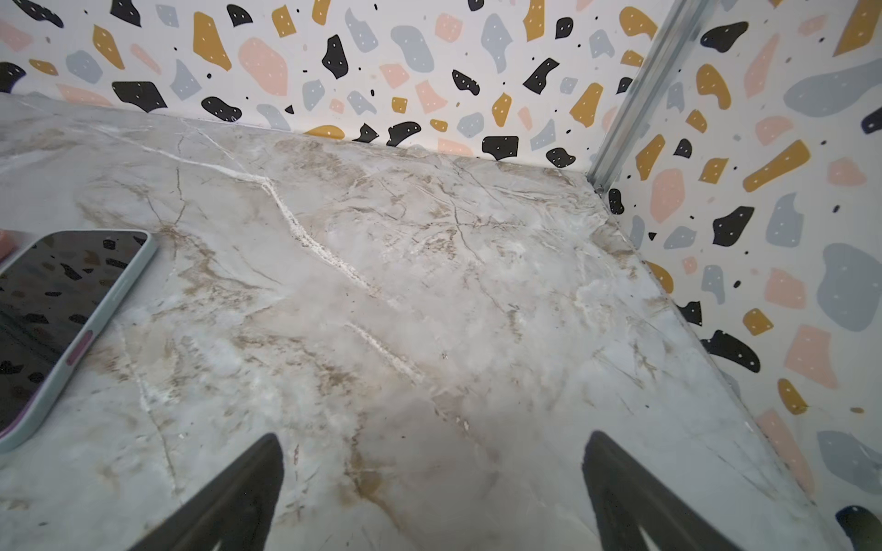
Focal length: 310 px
Question: What's the approach distance from the fingertips to the pale mint case located at column 127, row 281? Give it in centimeters. Leave out the unit.
Answer: 13.3

Question: How far should the hand move laterally to line up with the pale mint case located at column 127, row 281? Give it in centimeters.
Answer: 21.5 left

